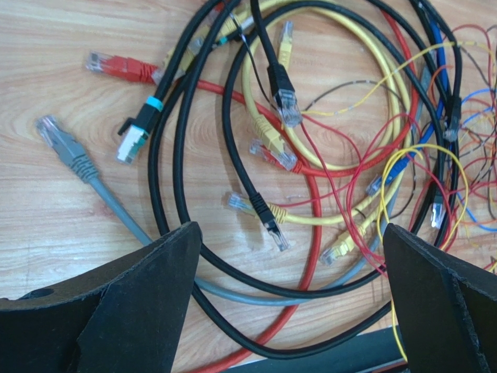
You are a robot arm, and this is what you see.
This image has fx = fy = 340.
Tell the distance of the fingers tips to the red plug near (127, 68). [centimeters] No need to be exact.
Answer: 16 centimeters.
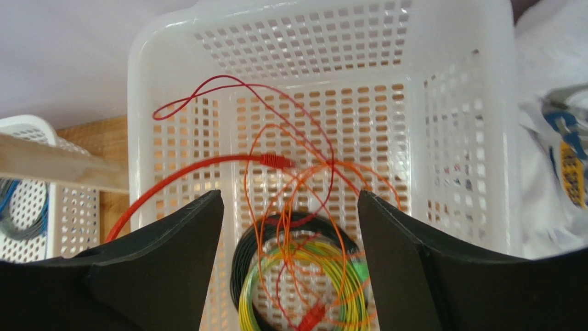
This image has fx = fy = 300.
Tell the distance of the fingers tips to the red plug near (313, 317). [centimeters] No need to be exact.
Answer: 18 centimeters.
